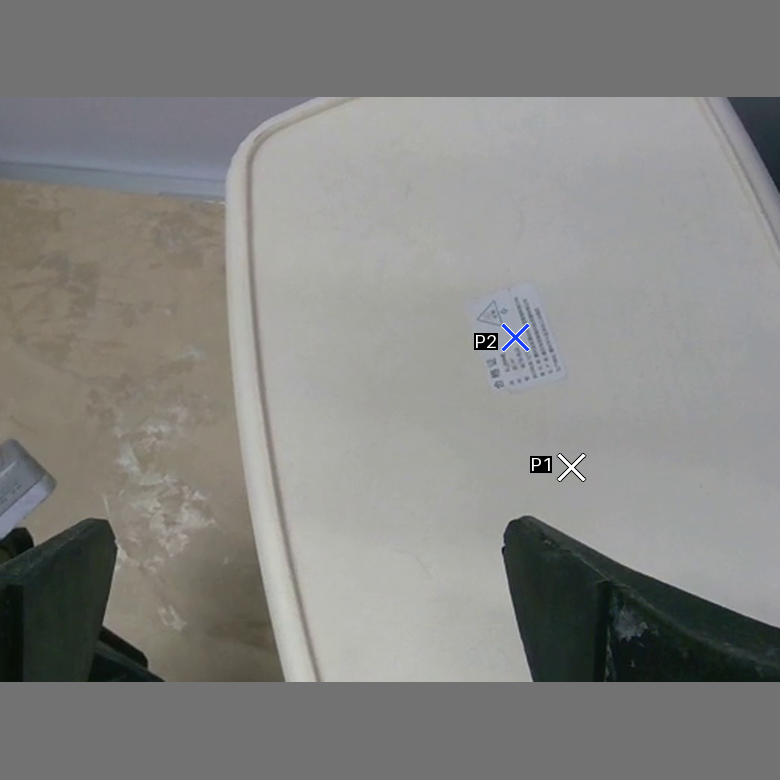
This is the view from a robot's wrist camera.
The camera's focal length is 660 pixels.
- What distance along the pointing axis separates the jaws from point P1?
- about 81 millimeters
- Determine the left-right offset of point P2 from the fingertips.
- 88 millimeters to the right
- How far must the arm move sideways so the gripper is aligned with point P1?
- 105 millimeters to the right
